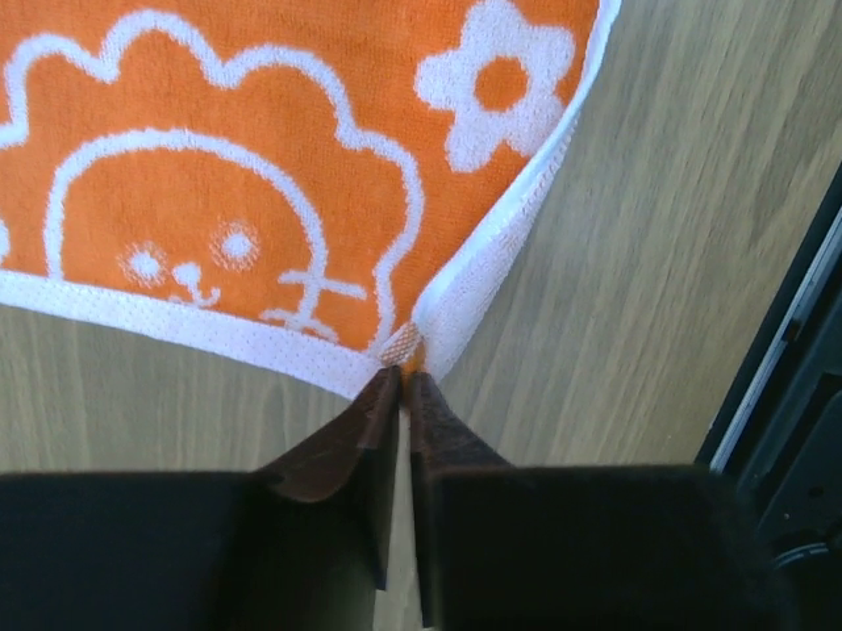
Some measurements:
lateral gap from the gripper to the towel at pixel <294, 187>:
1.5 inches left
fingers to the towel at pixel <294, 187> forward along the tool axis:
2.5 inches
